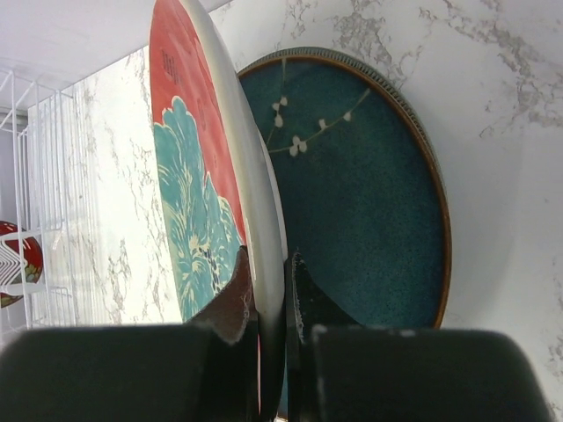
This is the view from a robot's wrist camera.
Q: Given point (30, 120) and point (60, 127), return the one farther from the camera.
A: Point (30, 120)
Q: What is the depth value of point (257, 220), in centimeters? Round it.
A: ~9 cm
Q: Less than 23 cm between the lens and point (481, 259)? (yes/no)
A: Yes
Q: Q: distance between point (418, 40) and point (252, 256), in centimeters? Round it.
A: ~16 cm
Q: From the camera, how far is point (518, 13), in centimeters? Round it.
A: ~15 cm
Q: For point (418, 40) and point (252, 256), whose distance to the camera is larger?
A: Point (418, 40)
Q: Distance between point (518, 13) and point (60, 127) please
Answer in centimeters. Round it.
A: ~63 cm
